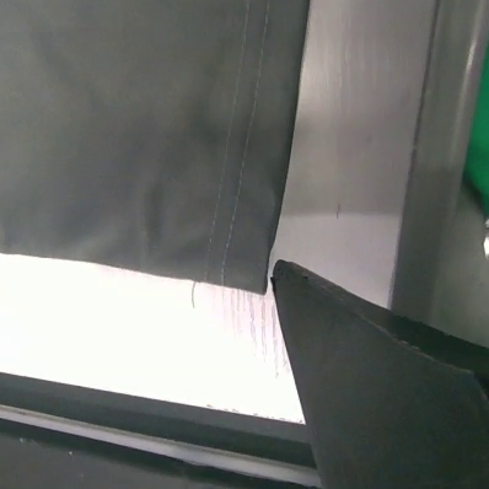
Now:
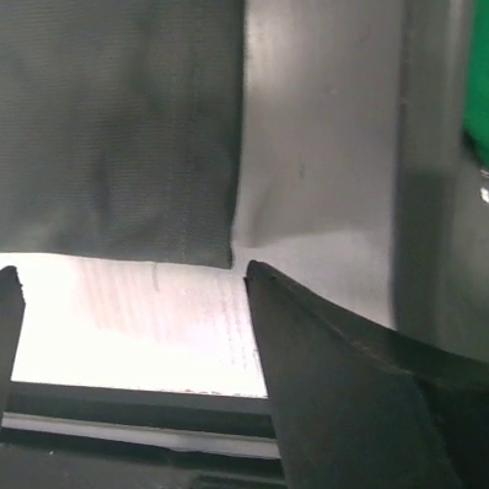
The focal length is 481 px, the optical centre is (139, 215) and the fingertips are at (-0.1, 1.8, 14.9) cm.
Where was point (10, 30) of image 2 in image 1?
[87, 61]
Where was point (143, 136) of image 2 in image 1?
[197, 166]
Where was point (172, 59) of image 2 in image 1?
[231, 101]
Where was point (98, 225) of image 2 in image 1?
[147, 242]
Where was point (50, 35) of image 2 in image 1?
[124, 69]
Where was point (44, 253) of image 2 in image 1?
[93, 263]
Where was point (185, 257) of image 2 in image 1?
[223, 279]
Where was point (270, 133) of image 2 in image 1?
[312, 174]
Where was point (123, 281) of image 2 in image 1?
[162, 298]
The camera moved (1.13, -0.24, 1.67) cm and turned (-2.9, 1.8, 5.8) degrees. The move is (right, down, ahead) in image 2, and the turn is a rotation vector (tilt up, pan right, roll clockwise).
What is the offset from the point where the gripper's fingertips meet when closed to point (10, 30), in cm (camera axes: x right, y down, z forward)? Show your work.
Match in image 1: (87, 61)
Lens distortion: small
With the camera's turn undone = (87, 61) rotated by (2.9, -1.8, -5.8) degrees = (54, 40)
Disparity in x = 54 − 10 = 44 px
Pixels from centre = 54 − 139 = -85 px
Depth = (focal length × move right − pixels from centre × move ahead) ÷ disparity = (481 × 1.13 − (-85) × 1.67) ÷ 44 = (543.53 − (-141.95)) ÷ 44 = 685.48 ÷ 44 = 15.6 cm
Right of the camera = (x − centre x) × depth ÷ focal length = (10 − 139) × 15.6 ÷ 481 = -4.2 cm
Down from the camera = (y − centre y) × depth ÷ focal length = (30 − 215) × 15.6 ÷ 481 = -6.0 cm
Offset = (right, down, depth) − fingertips = (-4.2, -6.0, 15.6) − (-0.1, 1.8, 14.9) = (-4.1, -7.8, 0.7) cm
Would the fingertips close on that exact spot? no
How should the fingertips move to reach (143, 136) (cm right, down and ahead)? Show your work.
Match in image 1: (197, 166)
Lens distortion: small
With the camera's turn undone = (197, 166) rotated by (2.9, -1.8, -5.8) degrees = (176, 137)
Disparity in x = 176 − 143 = 33 px
Pixels from centre = 176 − 139 = 37 px
Depth = (focal length × move right − pixels from centre × move ahead) ÷ disparity = (481 × 1.13 − 37 × 1.67) ÷ 33 = (543.53 − 61.79) ÷ 33 = 481.74 ÷ 33 = 14.6 cm
Right of the camera = (x − centre x) × depth ÷ focal length = (143 − 139) × 14.6 ÷ 481 = 0.1 cm
Down from the camera = (y − centre y) × depth ÷ focal length = (136 − 215) × 14.6 ÷ 481 = -2.4 cm
Offset = (right, down, depth) − fingertips = (0.1, -2.4, 14.6) − (-0.1, 1.8, 14.9) = (0.2, -4.2, -0.3) cm
Would the fingertips close on that exact spot? no
